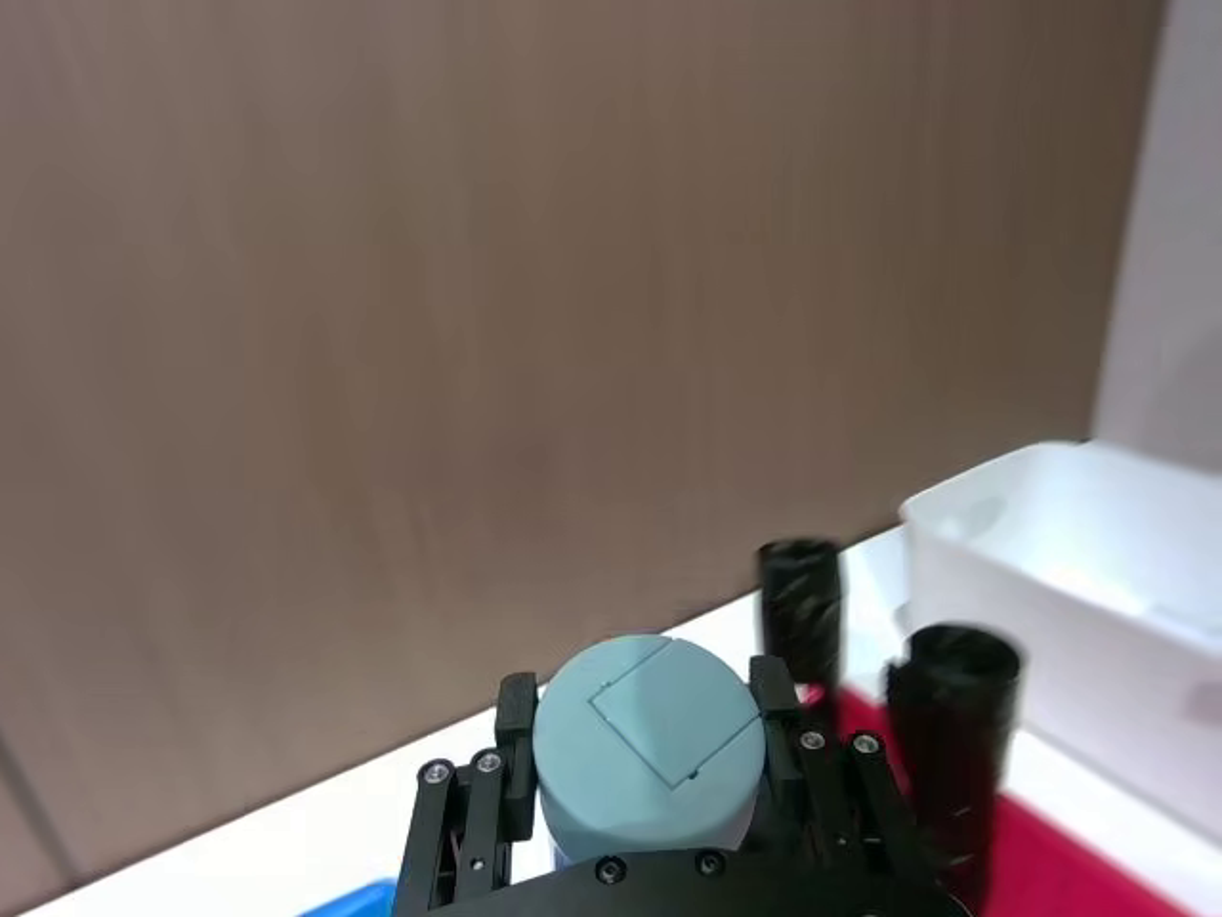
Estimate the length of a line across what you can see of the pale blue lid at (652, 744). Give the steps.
Real span ≈ 4.8 cm
Opposite edges: (536, 754), (762, 735)
Span in the image = √((762 - 536)² + (754 - 735)²) = 227 px
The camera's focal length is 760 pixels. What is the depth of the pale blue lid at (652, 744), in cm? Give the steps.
Depth = focal length × real span / span in the image = 760 × 4.8 / 227 = 16.1 cm
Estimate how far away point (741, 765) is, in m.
0.156
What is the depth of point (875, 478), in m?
0.692
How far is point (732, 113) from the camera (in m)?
0.504
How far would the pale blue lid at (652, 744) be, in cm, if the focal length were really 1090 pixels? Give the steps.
Depth = focal length × real span / span in the image = 1090 × 4.8 / 227 = 23.0 cm
